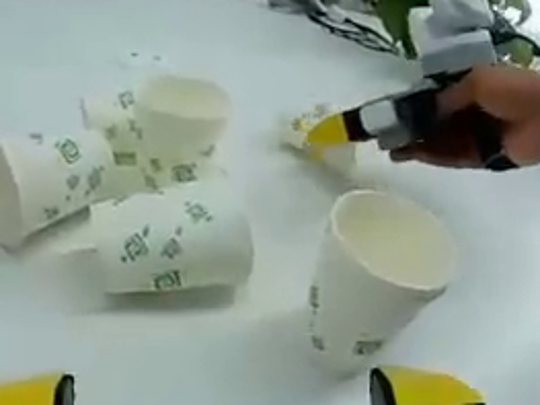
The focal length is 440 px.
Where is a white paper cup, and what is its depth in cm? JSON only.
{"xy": [179, 237], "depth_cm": 23.2}
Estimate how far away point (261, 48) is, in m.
0.75
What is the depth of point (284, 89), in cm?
59.6
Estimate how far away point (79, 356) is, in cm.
21.2
